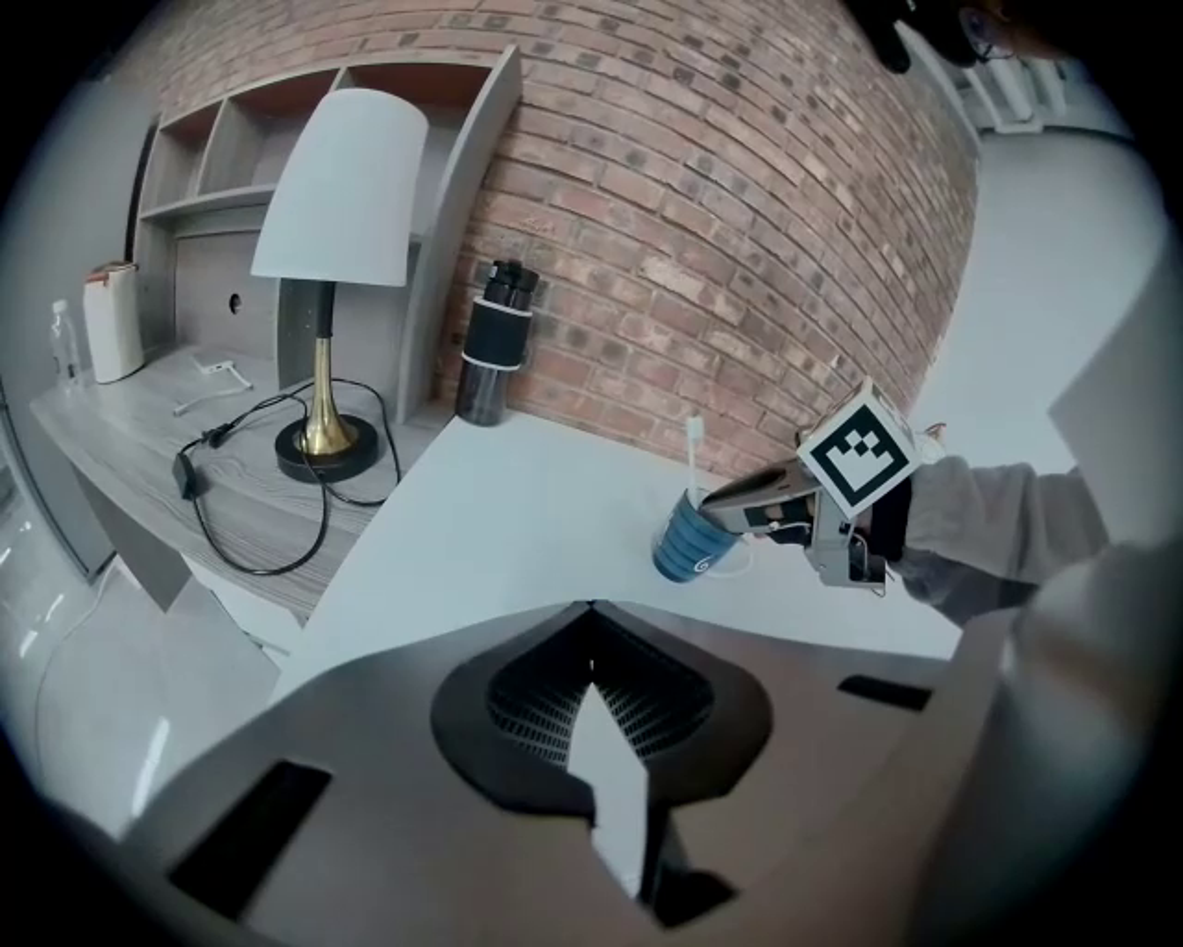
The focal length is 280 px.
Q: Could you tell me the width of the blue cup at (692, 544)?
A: 6.2 centimeters
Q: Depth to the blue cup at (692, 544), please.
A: 26.4 centimeters
